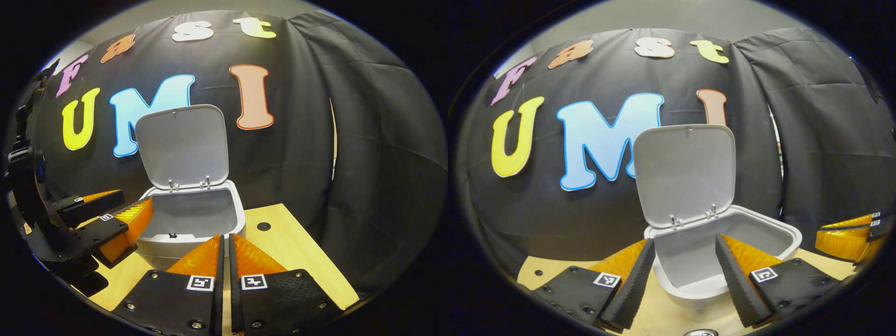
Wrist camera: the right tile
Prompt: The point at x=637, y=61 further away than the point at x=579, y=225?
Response: Yes.

Prompt: Quick one: depth of the point at x=632, y=177?
Response: It's 505mm away.

Prompt: Estimate the distance from the camera to the point at x=642, y=62.
Response: About 538mm from the camera.

Prompt: Say whether the point at x=704, y=129 sits closer to the lens than the point at x=753, y=91 does.
Response: Yes.

Prompt: Is the point at x=586, y=136 nearer than 910mm to the camera or not?
Response: Yes.

